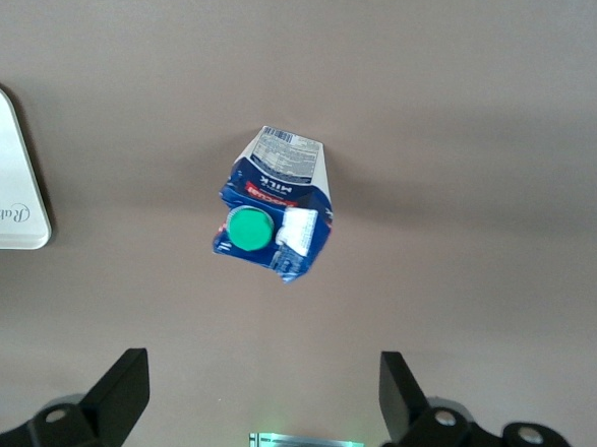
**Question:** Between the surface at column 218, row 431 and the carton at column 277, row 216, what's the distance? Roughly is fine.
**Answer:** 55cm

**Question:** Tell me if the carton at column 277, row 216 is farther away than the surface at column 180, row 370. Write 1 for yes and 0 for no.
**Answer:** 0

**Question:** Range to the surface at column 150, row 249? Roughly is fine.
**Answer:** 53cm

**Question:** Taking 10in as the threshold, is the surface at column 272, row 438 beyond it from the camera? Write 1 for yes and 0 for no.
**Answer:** 1

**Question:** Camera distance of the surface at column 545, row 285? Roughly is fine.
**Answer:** 50cm

